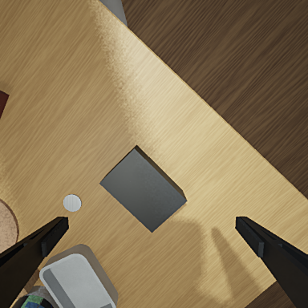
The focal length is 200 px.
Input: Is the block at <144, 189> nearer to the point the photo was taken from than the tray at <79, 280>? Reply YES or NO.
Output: YES
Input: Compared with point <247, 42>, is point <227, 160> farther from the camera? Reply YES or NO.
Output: NO
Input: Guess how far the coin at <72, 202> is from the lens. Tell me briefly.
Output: Close to 0.242 meters.
